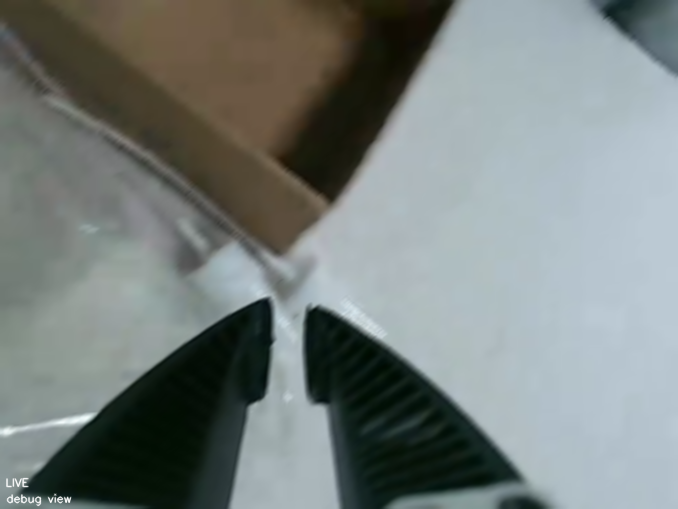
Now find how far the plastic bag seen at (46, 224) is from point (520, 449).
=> 0.211 meters
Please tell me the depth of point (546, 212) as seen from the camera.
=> 0.337 meters
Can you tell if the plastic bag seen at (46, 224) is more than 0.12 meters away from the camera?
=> yes
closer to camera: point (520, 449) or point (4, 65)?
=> point (4, 65)
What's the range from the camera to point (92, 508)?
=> 0.077 meters
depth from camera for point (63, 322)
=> 0.210 meters
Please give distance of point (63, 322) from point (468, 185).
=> 0.200 meters
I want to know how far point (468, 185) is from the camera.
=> 0.317 meters
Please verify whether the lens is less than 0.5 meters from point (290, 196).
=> yes
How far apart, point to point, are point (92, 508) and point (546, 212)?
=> 0.302 meters
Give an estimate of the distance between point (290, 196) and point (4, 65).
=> 0.121 meters
